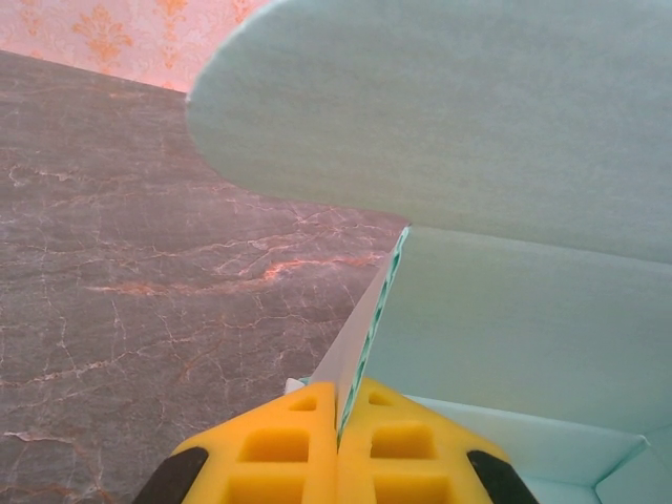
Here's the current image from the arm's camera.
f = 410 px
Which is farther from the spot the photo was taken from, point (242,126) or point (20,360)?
point (20,360)
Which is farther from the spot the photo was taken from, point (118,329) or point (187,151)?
point (187,151)
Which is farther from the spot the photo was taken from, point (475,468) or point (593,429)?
point (593,429)
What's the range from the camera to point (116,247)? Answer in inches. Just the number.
9.5
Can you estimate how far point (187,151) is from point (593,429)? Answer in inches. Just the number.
13.2
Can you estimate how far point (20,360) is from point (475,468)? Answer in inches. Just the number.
7.6
